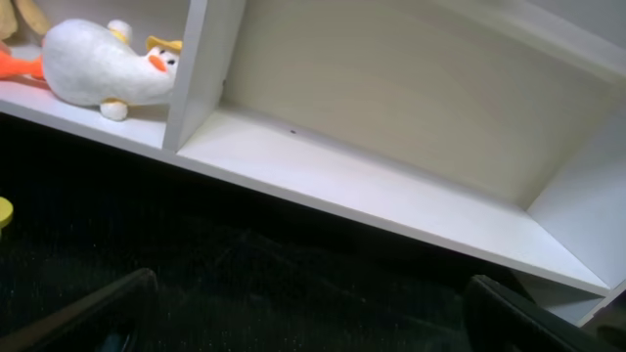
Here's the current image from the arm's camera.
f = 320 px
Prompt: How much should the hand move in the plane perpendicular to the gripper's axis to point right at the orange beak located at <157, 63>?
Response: 15.2 cm left; 2.7 cm up

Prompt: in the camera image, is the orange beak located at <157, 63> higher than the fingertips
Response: yes

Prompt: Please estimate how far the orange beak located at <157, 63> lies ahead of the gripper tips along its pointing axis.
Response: 24.6 cm

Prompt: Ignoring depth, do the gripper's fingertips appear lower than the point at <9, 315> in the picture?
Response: no

